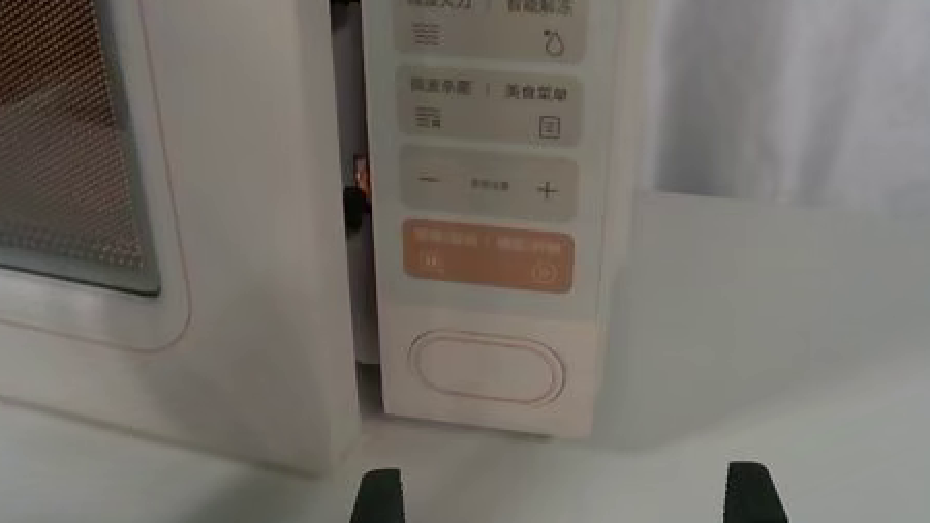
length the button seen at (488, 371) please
5.7 cm.
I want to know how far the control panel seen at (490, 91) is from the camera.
25.1 cm.
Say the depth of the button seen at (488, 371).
29.7 cm.
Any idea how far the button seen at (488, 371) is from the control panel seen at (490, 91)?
10.5 cm.
